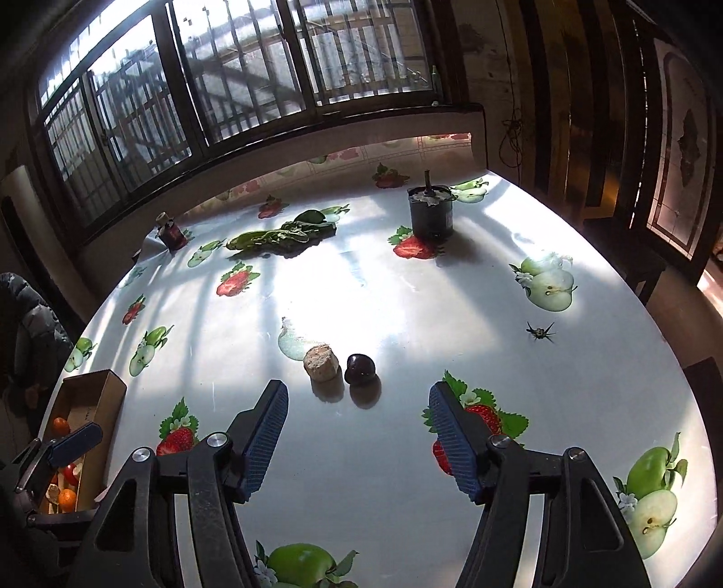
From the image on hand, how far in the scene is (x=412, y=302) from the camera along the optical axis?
279 millimetres

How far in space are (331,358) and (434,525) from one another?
0.503ft

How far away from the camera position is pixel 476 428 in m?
0.081

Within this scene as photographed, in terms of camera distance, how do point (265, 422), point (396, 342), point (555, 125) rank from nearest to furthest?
point (265, 422) < point (396, 342) < point (555, 125)

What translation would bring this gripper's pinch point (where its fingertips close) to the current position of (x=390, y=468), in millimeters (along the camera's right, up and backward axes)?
(22, -72, -41)

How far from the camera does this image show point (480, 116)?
948 millimetres

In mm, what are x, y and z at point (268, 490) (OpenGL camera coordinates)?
(-67, -134, -171)

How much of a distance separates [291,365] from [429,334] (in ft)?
0.430

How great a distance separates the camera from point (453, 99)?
0.903 metres

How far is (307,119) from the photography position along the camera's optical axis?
1055 mm

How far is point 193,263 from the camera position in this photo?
47.8 centimetres

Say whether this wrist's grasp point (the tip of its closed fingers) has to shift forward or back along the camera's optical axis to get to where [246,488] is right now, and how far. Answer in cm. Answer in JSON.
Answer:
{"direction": "back", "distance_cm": 6.6}

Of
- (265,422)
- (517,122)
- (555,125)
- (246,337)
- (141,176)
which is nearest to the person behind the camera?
(265,422)

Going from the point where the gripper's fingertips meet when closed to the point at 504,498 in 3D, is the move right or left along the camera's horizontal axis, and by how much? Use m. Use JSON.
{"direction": "right", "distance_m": 0.035}

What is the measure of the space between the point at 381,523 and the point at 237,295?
1.059 feet

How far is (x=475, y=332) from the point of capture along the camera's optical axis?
0.236 metres

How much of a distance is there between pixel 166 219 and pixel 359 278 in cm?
56.6

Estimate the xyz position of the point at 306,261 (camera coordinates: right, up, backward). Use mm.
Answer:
(-70, 70, -376)

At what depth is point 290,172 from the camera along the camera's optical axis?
56.1 centimetres

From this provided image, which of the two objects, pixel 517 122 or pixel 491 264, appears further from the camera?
pixel 517 122

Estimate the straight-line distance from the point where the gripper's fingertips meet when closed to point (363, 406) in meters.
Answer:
0.089

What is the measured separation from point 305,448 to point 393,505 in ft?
0.262

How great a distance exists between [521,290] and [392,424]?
19.3cm

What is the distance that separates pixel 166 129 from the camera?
3.193ft

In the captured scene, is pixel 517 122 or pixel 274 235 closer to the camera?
pixel 274 235

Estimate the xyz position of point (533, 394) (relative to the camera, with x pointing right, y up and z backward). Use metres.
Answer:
(0.138, -0.064, -0.179)

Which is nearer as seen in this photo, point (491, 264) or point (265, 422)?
point (265, 422)
